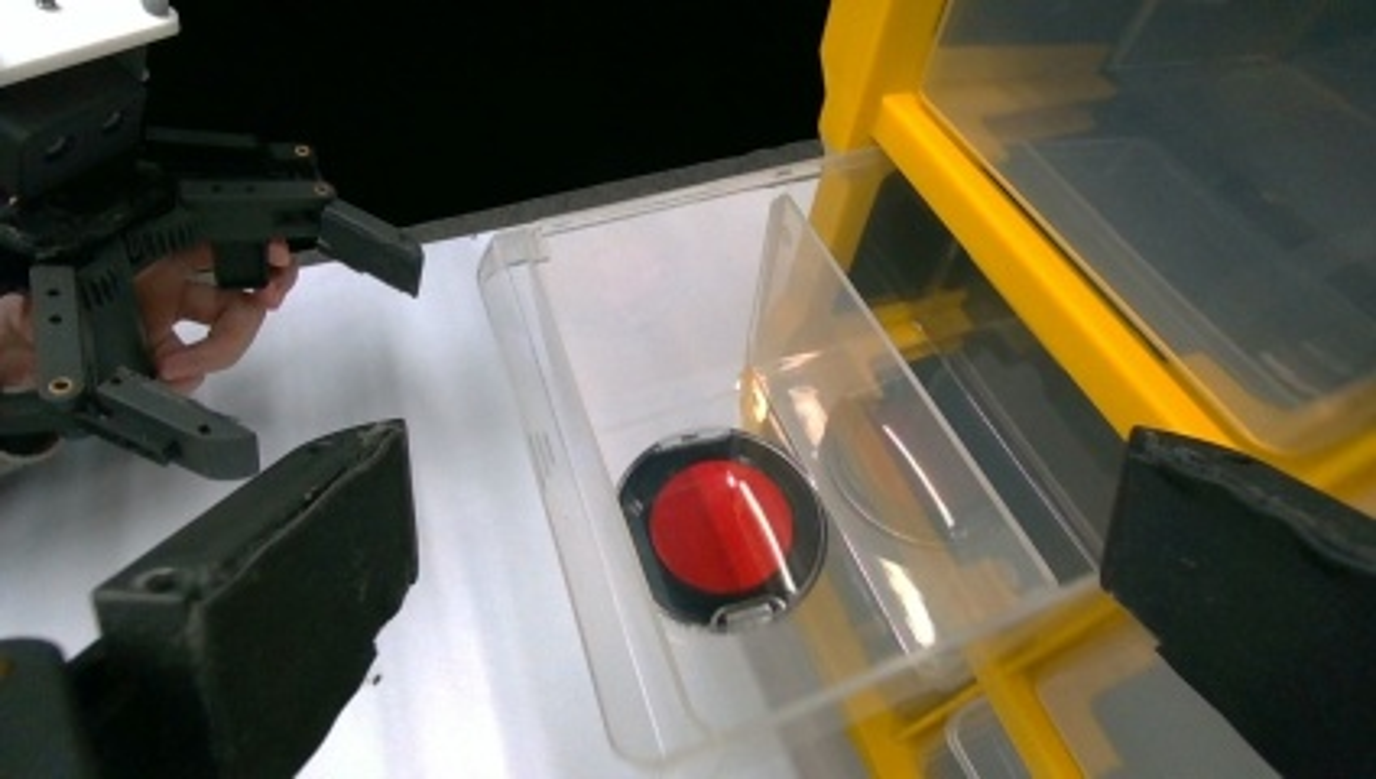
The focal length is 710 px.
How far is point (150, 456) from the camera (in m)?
0.203
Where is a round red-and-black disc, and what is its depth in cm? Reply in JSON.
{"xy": [718, 498], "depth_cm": 20.6}
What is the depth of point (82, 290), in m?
0.210
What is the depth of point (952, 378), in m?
0.255
